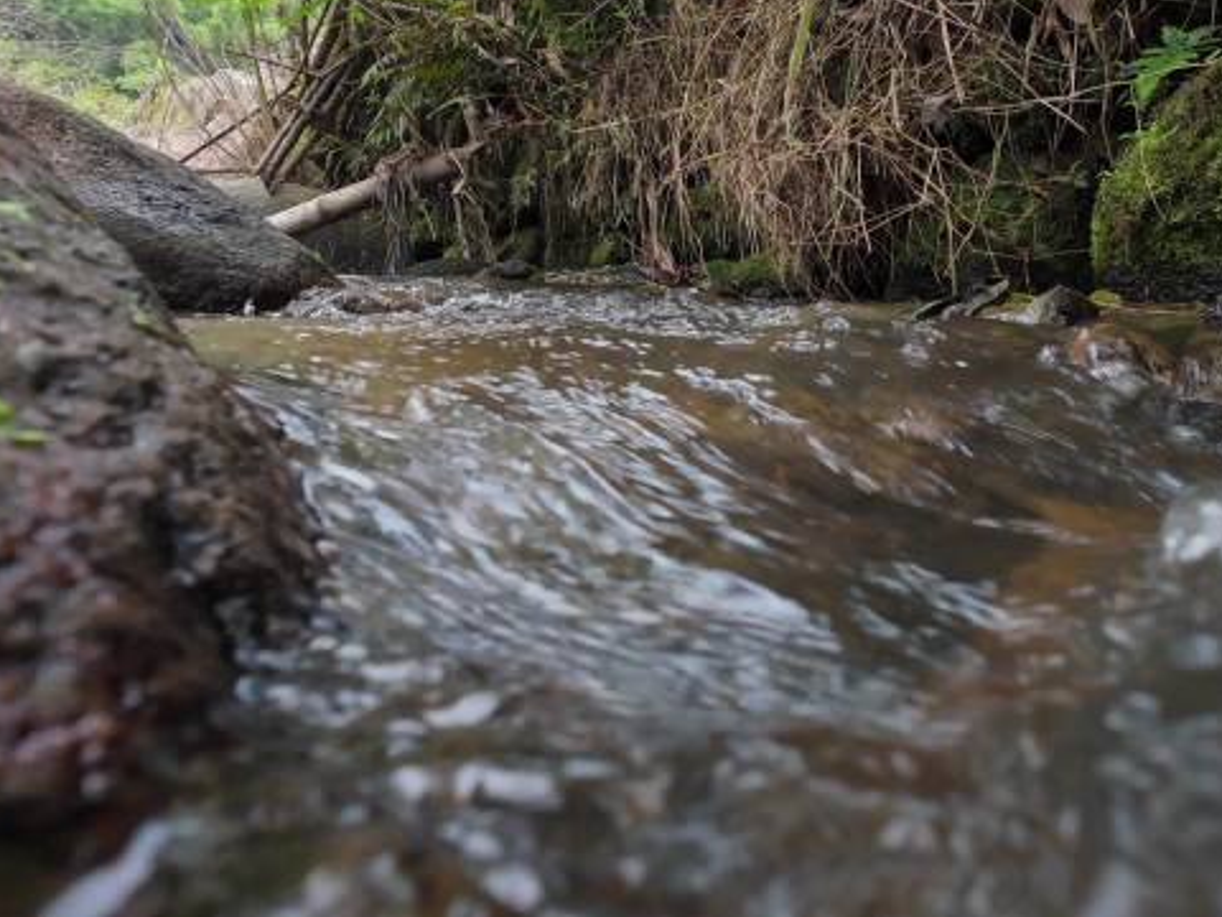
Operator: Depth estimate for the fallen log, please.
(A) 0.74m
(B) 2.02m
(C) 3.34m
(D) 1.23m
Robot: C
